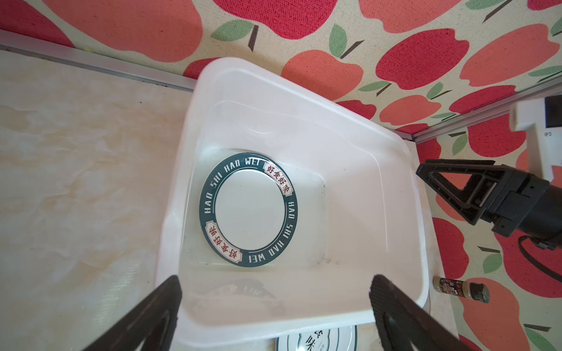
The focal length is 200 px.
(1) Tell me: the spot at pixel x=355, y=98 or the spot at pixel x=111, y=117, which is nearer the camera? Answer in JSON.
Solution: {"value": "spot at pixel x=111, y=117"}
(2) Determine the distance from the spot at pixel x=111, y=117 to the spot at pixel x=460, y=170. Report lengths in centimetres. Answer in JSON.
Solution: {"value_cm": 47.0}
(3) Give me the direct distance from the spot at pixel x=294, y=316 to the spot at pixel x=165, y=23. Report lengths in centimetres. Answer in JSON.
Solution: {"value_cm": 38.2}
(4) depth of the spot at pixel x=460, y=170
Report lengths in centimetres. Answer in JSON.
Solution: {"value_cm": 23.1}
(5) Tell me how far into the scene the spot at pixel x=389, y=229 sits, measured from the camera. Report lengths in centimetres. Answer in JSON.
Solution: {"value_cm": 31.3}
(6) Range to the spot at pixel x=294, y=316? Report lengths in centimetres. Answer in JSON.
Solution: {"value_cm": 17.1}
